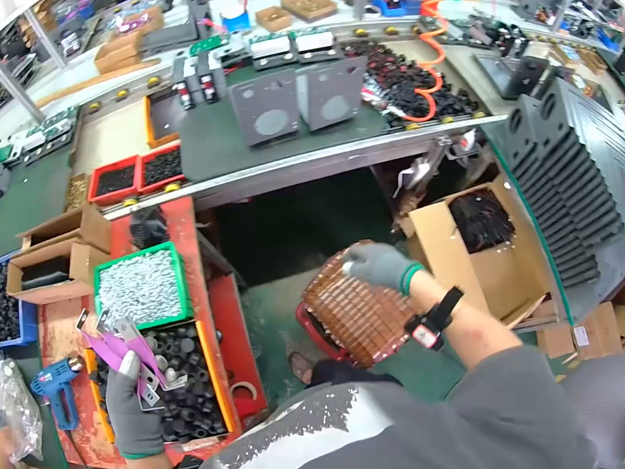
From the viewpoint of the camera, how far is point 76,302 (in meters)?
0.63

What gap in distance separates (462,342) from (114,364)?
0.45 meters

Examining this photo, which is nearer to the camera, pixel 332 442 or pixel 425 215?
pixel 332 442

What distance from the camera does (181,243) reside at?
0.69 m

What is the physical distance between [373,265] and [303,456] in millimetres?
313

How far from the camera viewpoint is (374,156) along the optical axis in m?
0.82

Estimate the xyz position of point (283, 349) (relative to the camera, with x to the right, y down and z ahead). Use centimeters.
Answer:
(-12.2, 51.3, 127.7)

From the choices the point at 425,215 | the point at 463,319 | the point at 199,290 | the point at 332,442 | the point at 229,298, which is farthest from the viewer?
the point at 229,298

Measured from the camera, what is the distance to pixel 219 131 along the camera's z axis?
0.80 metres

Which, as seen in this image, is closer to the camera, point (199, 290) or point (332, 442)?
point (332, 442)

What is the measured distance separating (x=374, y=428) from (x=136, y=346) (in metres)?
0.28

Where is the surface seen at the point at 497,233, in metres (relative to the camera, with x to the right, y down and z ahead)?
(0.658, 0.004, 0.934)

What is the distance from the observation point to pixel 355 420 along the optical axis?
0.760 feet

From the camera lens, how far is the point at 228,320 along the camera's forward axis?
3.324 feet

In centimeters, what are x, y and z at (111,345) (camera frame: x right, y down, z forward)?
(-24.7, 14.3, 30.0)

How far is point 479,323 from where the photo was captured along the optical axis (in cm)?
34.7

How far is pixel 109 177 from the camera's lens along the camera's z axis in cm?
82.1

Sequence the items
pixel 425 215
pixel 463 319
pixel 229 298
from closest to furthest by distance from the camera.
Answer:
1. pixel 463 319
2. pixel 425 215
3. pixel 229 298

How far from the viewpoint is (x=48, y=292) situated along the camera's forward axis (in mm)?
548

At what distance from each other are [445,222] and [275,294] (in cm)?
79.5

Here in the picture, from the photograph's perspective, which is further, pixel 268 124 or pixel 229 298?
pixel 229 298

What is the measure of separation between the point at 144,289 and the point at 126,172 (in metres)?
0.47

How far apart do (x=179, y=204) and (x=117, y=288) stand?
0.28 m
